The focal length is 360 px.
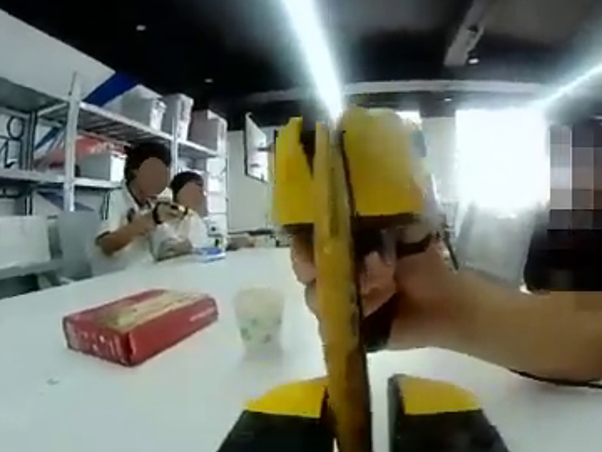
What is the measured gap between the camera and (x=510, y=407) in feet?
0.80

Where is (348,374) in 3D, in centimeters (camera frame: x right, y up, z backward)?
(1.1, -3.9, -8.6)

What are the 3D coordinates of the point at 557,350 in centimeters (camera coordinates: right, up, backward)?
(20.4, -10.7, -22.0)

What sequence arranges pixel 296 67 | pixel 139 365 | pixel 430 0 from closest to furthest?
pixel 139 365 < pixel 430 0 < pixel 296 67

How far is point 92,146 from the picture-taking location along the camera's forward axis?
2854mm

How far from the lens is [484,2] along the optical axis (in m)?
2.34

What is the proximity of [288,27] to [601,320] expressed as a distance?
11.348ft

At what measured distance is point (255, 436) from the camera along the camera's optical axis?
77 millimetres

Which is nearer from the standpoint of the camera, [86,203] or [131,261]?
[131,261]

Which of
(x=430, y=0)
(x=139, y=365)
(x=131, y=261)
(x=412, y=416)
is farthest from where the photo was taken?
(x=430, y=0)

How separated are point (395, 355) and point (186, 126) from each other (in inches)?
152.60

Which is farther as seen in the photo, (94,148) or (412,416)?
(94,148)

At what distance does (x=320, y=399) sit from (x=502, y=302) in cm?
20.7

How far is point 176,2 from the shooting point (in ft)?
7.86

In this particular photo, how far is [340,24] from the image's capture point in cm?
307.0

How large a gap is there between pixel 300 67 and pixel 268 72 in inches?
16.02

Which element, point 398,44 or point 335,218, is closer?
point 335,218

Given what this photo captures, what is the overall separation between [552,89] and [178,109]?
4809 mm

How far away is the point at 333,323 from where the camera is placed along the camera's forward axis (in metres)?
0.09

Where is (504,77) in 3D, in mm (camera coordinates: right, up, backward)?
(2708, 2065, -3952)

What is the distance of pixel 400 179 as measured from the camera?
4.28 inches

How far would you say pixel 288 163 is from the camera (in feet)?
0.37

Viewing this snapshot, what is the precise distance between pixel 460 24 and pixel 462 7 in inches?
13.57
